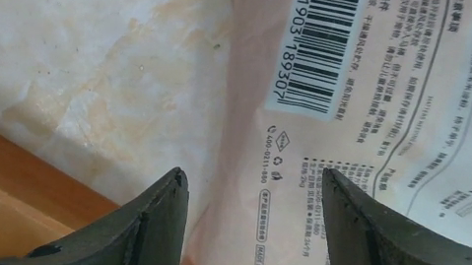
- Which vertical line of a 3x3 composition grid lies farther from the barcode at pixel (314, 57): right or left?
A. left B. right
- A
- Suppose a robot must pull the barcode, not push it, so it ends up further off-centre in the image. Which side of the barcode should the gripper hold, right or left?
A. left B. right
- B
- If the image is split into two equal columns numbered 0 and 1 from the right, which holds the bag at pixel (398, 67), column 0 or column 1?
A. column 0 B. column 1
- A
